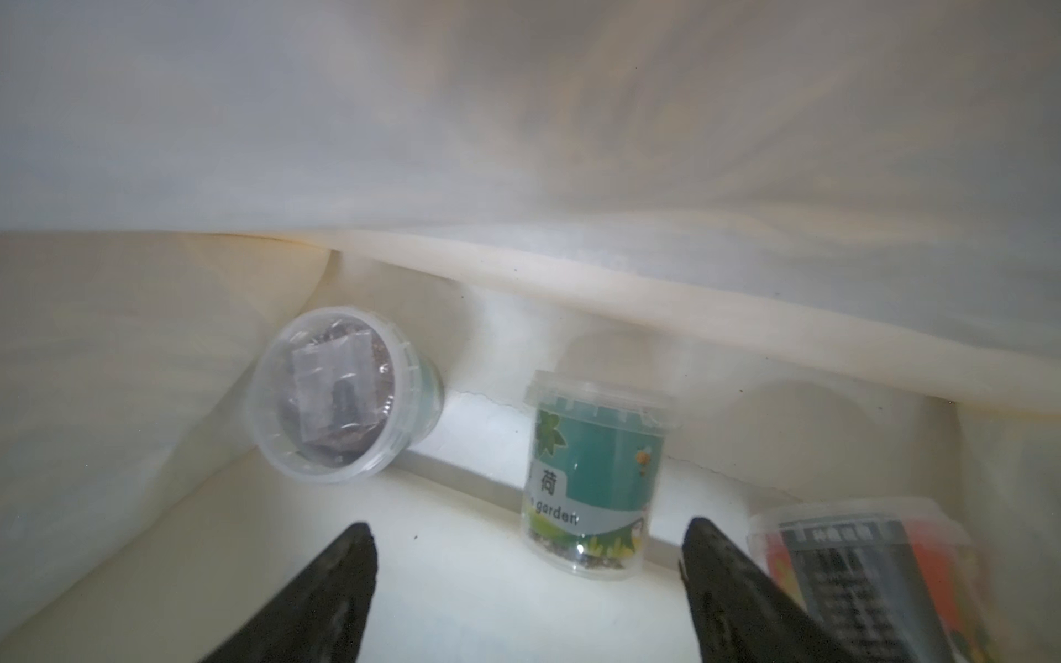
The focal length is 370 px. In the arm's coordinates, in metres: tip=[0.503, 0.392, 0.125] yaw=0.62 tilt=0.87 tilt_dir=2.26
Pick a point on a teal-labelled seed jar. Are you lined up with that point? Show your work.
Teal-labelled seed jar: pixel (602, 426)
Spot straight below the gripper: (542, 525)
Error right in the image ≈ 0.025 m
Error up in the image ≈ 0.035 m
Image right, in the arm's axes = (cos(yaw), sin(yaw)) = (cos(0.62), sin(0.62)) = (0.814, 0.581)
Image up, in the arm's axes = (-sin(yaw), cos(yaw)) = (-0.581, 0.814)
Move = error right * image right + error up * image up = 0.025 * (0.814, 0.581) + 0.035 * (-0.581, 0.814) = (0.000, 0.043) m
Goal = tip + move = (0.503, 0.392) + (0.000, 0.043) = (0.503, 0.435) m
Length of the move = sqrt(0.000^2 + 0.043^2) = 0.043 m
Lined up (within 0.02 m)? 0.043 >= 0.02, so no
